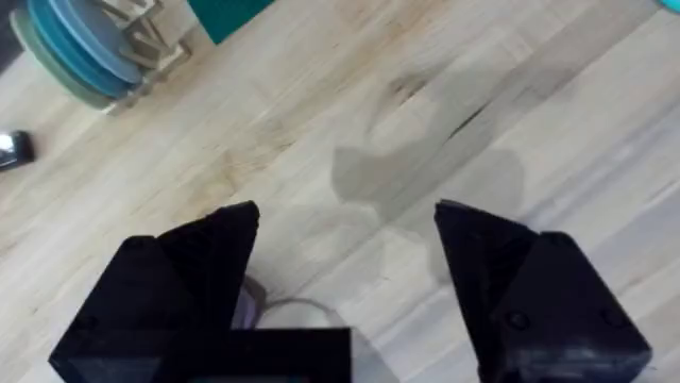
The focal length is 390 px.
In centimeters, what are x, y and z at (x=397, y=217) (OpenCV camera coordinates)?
(5.8, 3.4, 42.1)

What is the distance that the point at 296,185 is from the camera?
438 mm

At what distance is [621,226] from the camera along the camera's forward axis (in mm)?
384

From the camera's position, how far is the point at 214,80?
452 millimetres

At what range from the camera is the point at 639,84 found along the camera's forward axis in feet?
1.245

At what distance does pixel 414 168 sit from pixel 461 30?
152 millimetres

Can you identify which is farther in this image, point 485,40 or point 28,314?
point 28,314

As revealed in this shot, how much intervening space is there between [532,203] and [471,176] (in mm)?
67

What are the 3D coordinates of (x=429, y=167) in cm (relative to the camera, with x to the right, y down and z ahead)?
(9.0, -1.9, 41.4)

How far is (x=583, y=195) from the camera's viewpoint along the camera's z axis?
0.390 m

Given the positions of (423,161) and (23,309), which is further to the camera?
(23,309)

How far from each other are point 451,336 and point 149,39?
473 millimetres

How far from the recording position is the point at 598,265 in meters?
0.389

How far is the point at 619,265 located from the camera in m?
0.385

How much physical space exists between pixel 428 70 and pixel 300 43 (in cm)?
14.5

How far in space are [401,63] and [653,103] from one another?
24.9cm

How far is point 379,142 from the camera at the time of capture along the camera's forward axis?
0.422 metres

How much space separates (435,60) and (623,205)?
0.237 meters

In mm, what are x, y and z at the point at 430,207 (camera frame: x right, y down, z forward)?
(92, 24, 415)

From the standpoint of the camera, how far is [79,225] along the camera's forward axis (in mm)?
485

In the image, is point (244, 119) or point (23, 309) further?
point (23, 309)
